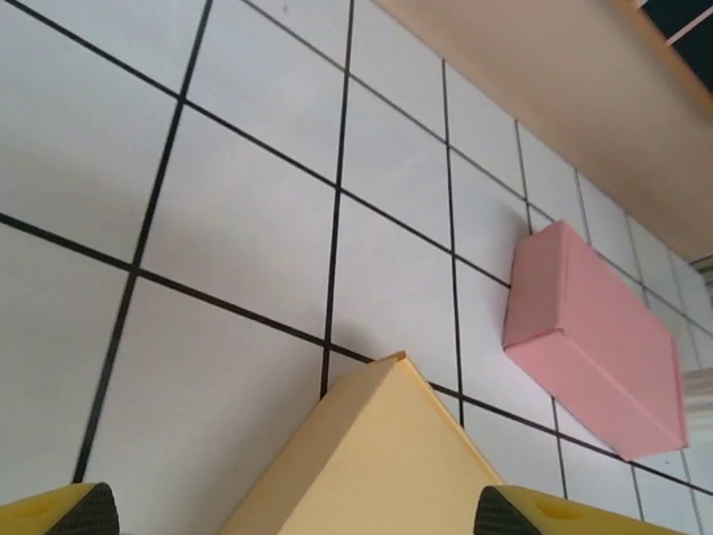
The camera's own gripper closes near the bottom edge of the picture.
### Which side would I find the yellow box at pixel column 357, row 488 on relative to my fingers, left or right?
Right.

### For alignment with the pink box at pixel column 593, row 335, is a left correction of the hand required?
No.

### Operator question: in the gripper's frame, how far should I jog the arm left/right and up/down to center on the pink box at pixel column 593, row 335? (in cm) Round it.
Right 20 centimetres, then down 9 centimetres.

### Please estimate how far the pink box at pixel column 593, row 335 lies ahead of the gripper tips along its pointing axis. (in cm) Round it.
23 centimetres.

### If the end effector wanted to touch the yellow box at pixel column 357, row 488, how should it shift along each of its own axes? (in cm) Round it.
Right 2 centimetres, then down 7 centimetres, then forward 7 centimetres.

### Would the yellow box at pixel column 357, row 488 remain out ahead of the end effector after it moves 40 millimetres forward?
Yes.

